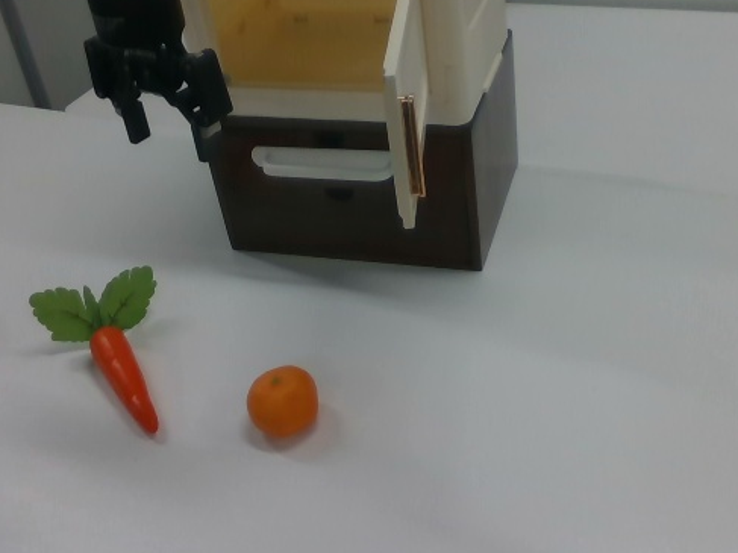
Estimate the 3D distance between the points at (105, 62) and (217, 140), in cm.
13.1
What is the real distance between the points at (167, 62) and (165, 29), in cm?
2.9
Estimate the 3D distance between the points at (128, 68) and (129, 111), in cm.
6.6
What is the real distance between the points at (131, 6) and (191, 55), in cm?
6.3
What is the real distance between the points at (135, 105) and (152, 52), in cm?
9.3
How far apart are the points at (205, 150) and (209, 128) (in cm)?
2.3
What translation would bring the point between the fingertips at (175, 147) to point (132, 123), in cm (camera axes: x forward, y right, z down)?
0.9, -4.2, -2.3
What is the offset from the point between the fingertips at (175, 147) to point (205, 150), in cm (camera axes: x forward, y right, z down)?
-3.7, 3.5, 0.5
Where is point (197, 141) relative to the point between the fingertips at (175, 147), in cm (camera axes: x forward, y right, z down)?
-4.4, 3.0, -0.3
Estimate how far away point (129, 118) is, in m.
0.865
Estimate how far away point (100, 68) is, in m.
0.844
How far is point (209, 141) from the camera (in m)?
0.816
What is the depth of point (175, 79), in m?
0.797
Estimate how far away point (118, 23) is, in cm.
75.9
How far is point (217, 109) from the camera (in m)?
0.794
